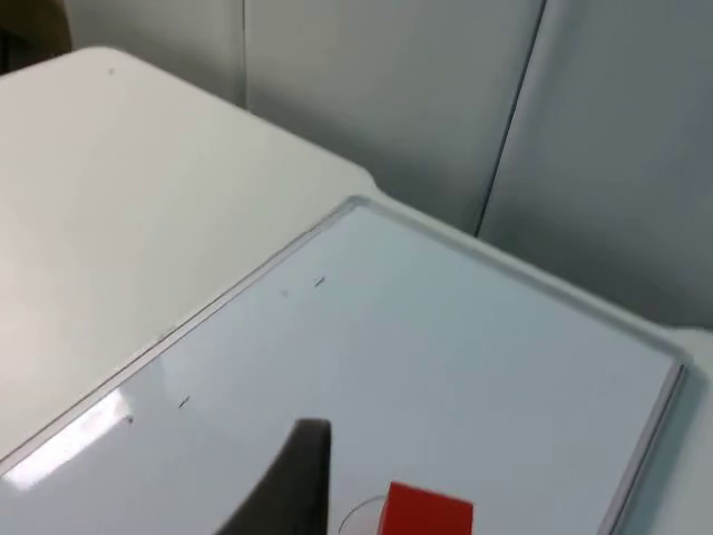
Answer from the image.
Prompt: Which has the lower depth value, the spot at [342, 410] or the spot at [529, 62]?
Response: The spot at [342, 410]

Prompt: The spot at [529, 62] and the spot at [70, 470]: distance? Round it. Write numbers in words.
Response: Fifty-five centimetres

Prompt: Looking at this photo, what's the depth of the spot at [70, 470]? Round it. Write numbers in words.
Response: Forty-nine centimetres

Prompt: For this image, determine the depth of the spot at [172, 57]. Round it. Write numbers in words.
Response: One hundred one centimetres

